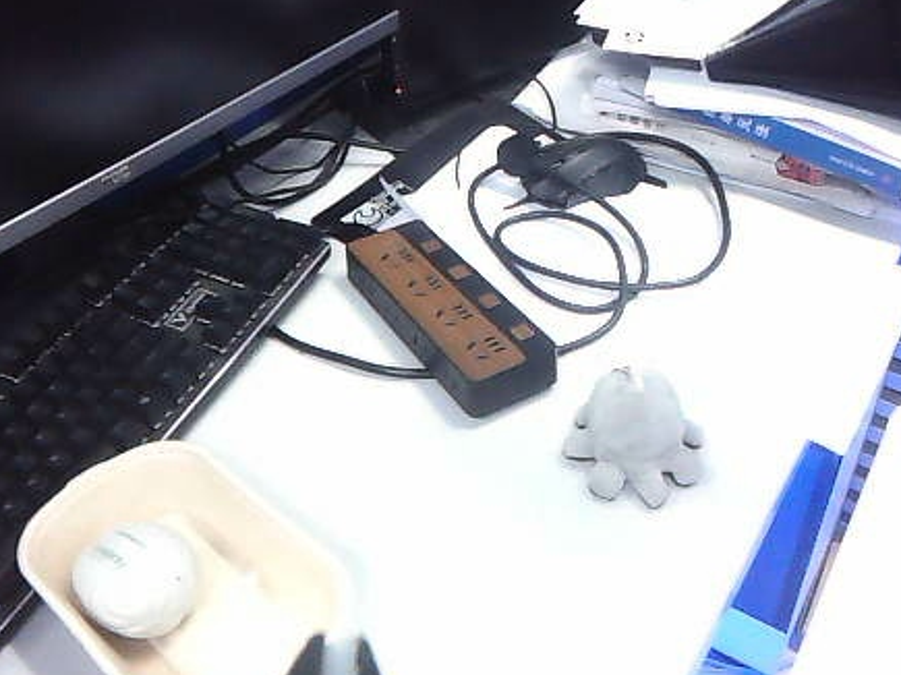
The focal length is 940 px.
Which of the white ball located at (133, 582) and the dark power strip located at (469, 336) is the camera farther from?
Answer:
The dark power strip.
Ignore everything else; how wide is the white ball located at (133, 582)?
Answer:
~2.5 inches.
How wide do my fingers need to spread to hold the dark power strip located at (469, 336)?
Answer:
~2.9 inches.
